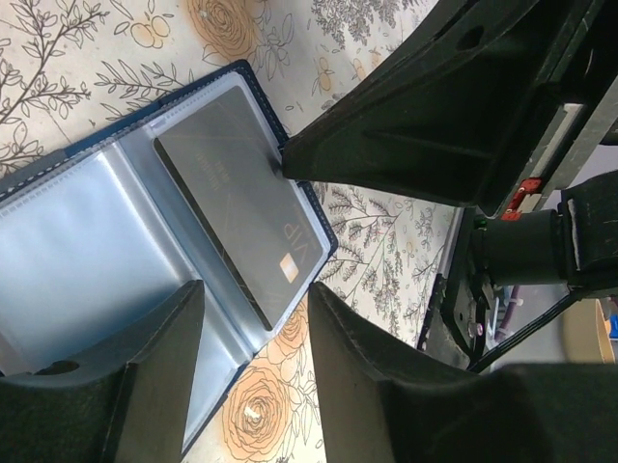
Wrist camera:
Query: Estimate depth: the thin credit card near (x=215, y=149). I need it in centimetres. Round it.
Result: approx. 16 cm
Query: Say whether the arm needs to shift left or right to align with the thin credit card.
Result: left
